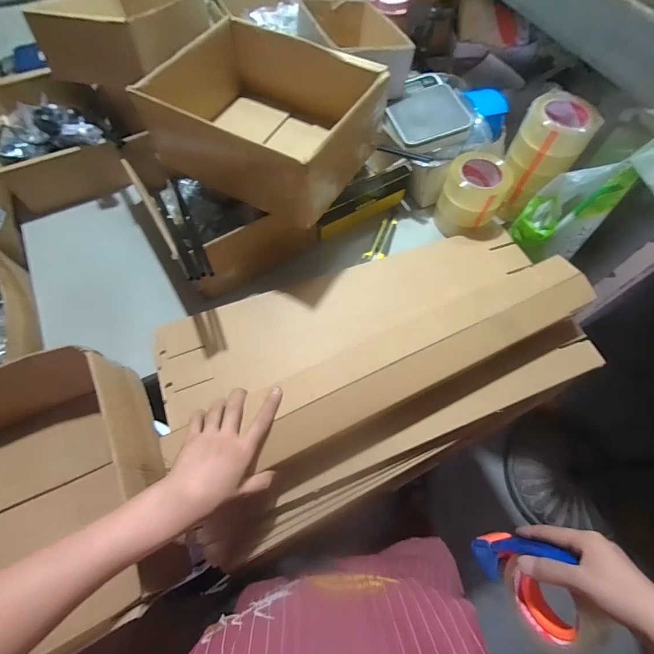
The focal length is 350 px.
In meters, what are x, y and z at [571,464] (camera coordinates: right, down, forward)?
(0.865, 0.488, 1.188)

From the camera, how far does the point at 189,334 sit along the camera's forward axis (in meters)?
0.581

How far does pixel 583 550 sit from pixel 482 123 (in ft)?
2.398

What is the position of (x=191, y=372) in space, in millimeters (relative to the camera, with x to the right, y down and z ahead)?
(-212, 73, 551)

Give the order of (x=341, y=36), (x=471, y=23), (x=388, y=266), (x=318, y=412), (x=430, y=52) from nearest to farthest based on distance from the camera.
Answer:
(x=318, y=412) < (x=388, y=266) < (x=341, y=36) < (x=471, y=23) < (x=430, y=52)

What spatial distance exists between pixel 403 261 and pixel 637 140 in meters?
0.407

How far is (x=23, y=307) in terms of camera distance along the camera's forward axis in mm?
621

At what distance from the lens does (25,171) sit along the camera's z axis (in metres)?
0.683

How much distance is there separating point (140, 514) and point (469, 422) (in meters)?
0.446

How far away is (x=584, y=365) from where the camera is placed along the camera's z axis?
58.3cm

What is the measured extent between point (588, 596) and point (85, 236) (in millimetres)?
942

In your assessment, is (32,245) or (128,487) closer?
(128,487)

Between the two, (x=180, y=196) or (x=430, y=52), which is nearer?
(x=180, y=196)

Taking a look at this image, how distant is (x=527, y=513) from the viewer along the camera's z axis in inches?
45.47

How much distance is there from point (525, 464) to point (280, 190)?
4.159 ft

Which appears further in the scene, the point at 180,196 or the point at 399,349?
the point at 180,196

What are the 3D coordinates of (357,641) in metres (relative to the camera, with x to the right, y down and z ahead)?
(0.022, 0.224, 0.241)

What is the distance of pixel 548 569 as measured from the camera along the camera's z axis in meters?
0.364

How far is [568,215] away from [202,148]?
623 millimetres

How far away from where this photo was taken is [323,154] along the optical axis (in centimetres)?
47.0

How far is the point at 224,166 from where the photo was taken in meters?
0.555

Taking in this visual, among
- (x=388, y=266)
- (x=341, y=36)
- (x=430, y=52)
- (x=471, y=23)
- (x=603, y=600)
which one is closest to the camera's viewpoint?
(x=603, y=600)

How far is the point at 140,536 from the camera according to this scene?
12.57 inches
